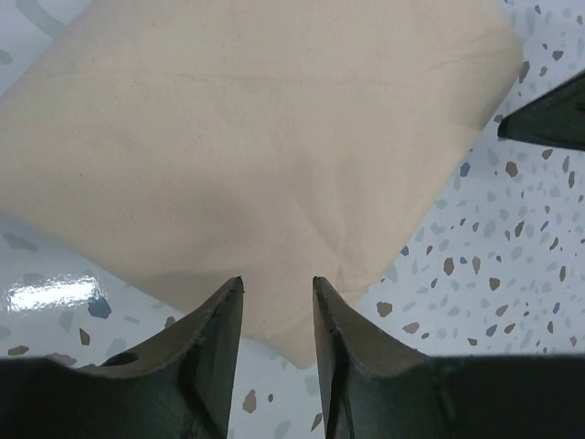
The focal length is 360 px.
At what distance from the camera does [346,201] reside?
0.730 ft

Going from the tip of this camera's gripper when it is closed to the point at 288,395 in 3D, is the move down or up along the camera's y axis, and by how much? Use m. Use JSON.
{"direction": "down", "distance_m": 0.125}

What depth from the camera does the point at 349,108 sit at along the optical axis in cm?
21.6

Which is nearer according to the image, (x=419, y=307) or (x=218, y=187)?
(x=218, y=187)

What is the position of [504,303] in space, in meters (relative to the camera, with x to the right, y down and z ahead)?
(0.240, 0.094, 0.411)

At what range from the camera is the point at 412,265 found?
0.345 m

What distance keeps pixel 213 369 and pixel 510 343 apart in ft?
1.475

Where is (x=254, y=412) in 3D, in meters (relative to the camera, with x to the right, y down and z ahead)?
(-0.037, 0.158, 0.295)

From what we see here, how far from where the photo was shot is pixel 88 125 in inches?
6.30

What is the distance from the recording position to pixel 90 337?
0.236m

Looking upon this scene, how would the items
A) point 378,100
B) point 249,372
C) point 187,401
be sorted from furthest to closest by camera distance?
point 249,372, point 378,100, point 187,401

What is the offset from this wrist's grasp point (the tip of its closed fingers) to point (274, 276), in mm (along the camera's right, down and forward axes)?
(-6, 7, 59)

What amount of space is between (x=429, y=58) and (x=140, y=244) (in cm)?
21.2

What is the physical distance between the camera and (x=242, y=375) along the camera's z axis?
287mm

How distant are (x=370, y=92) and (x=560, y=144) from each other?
4.66 inches

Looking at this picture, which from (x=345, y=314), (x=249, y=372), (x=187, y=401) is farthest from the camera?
(x=249, y=372)

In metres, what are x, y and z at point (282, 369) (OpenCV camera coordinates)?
(-0.013, 0.125, 0.301)

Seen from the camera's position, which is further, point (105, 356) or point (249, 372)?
point (249, 372)

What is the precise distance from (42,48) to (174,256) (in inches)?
5.78

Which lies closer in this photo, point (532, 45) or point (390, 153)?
point (390, 153)

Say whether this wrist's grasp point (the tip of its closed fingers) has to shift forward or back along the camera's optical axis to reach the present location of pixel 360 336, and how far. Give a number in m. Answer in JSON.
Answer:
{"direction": "back", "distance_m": 0.062}

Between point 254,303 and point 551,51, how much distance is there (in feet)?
1.387

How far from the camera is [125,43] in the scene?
0.540 feet

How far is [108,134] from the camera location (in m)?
0.163

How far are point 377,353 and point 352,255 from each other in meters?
0.157

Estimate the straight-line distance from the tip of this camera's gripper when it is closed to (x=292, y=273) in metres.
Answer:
0.065

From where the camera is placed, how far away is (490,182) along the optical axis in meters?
0.374
